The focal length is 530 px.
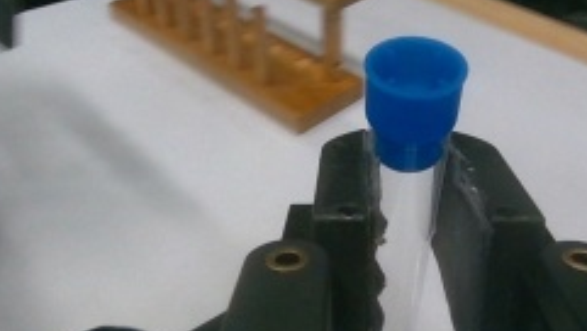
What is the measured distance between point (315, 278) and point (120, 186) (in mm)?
273

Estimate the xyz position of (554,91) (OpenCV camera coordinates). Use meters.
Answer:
(0.199, -0.057, 0.382)

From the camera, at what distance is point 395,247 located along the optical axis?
0.293ft

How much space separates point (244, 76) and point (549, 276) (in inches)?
12.97

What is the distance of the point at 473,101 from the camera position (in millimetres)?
376

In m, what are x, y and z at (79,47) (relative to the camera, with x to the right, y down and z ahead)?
(-0.171, -0.096, 0.444)

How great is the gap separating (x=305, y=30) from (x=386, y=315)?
39.2 centimetres

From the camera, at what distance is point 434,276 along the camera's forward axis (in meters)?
0.262

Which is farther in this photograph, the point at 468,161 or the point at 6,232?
the point at 6,232

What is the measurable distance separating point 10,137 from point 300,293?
13.61 inches

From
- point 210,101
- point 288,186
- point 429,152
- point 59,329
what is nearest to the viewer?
point 429,152

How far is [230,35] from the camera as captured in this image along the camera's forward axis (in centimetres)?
37.1

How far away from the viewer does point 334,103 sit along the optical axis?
0.361 metres

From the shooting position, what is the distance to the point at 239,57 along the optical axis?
38.0 centimetres

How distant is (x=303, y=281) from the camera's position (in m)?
0.067

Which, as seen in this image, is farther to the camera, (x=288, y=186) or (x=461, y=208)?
(x=288, y=186)

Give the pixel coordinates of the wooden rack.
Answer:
[244,15]

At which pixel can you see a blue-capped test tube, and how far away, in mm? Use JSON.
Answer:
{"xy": [410, 212], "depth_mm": 85}

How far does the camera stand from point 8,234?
0.967ft
